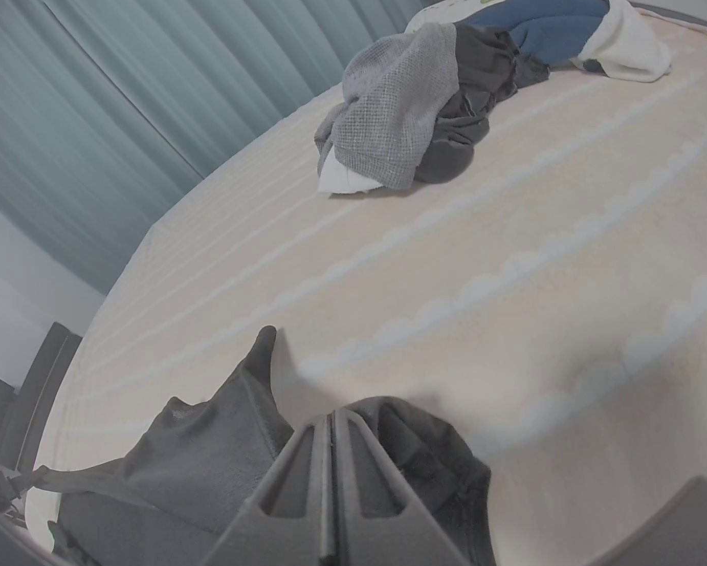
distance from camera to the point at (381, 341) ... 16.3 centimeters
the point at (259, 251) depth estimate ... 31.2 centimeters
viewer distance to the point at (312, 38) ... 96.9 centimeters
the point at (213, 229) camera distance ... 48.0 centimeters
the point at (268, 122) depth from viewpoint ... 121.7 centimeters
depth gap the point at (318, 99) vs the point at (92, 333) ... 23.0 centimeters
